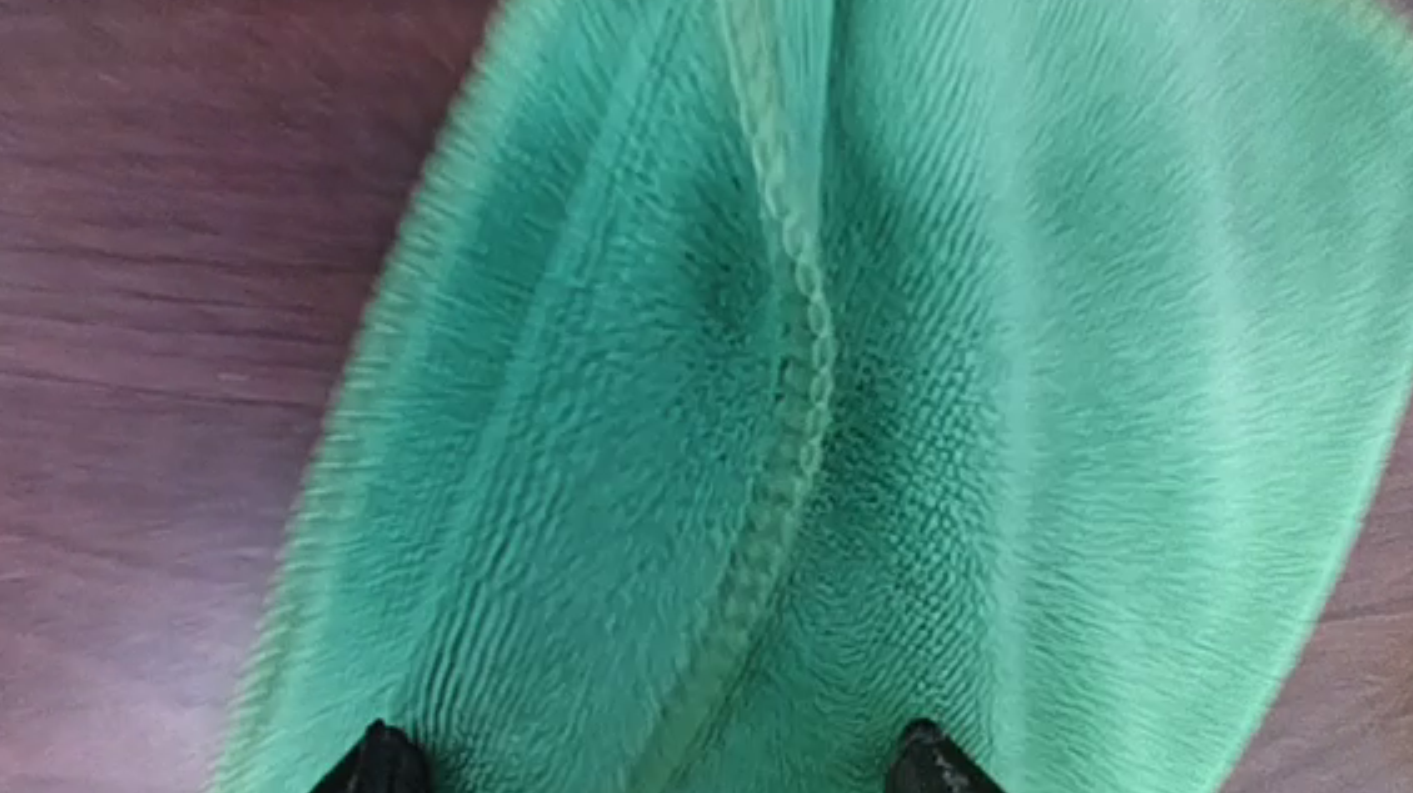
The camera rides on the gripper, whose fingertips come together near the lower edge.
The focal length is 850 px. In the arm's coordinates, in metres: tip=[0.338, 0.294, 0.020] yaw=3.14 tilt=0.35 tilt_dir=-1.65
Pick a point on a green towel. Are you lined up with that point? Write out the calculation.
Green towel: at (894, 321)
Where the gripper would land: (650, 753)
Gap right in the image ≈ 0.029 m
Gap up in the image ≈ 0.053 m
Image right, in the arm's axes = (cos(yaw), sin(yaw)) = (cos(3.14), sin(3.14)) = (-1.000, 0.002)
Image up, in the arm's axes = (-sin(yaw), cos(yaw)) = (-0.002, -1.000)
Move = gap right · image right + gap up · image up = 0.029 · (-1.000, 0.002) + 0.053 · (-0.002, -1.000) = (-0.029, -0.053) m
Goal = tip + move = (0.338, 0.294) + (-0.029, -0.053) = (0.309, 0.241) m
Length of the move = √((-0.029)² + (-0.053)²) = 0.060 m
Lined up (within 0.02 m)? 0.060 ≥ 0.02, so no
